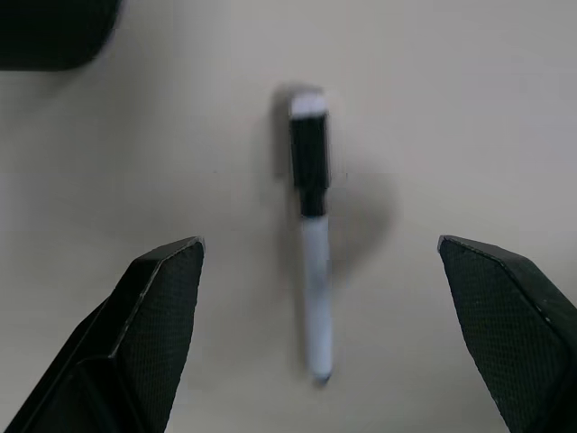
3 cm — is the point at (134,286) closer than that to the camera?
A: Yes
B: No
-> B
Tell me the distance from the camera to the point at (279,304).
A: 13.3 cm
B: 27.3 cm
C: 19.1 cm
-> A
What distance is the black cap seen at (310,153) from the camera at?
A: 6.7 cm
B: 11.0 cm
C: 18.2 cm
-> B
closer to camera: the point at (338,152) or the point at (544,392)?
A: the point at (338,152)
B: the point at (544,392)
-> B
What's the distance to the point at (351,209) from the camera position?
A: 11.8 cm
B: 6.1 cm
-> A
